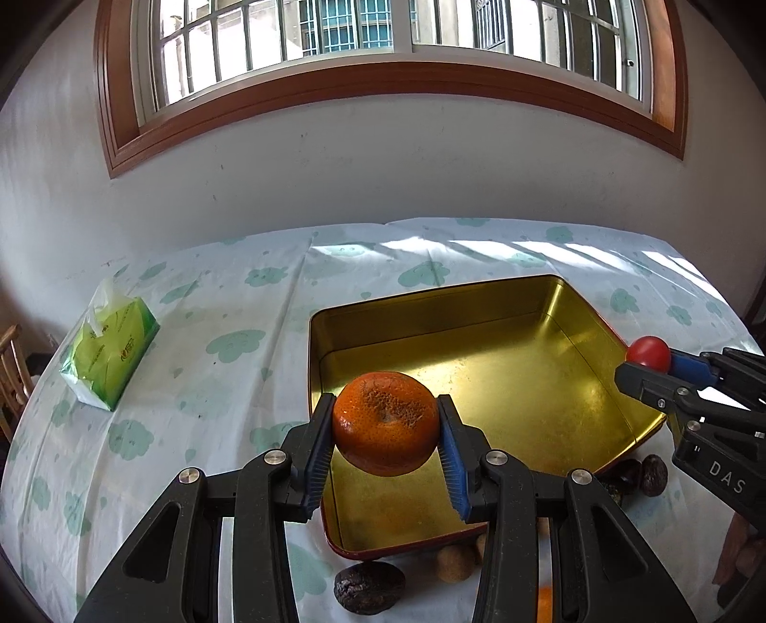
Q: Find the orange tangerine in the camera frame (x right, y down, z forward) and report its coordinates in millimetres.
A: [0, 33, 95]
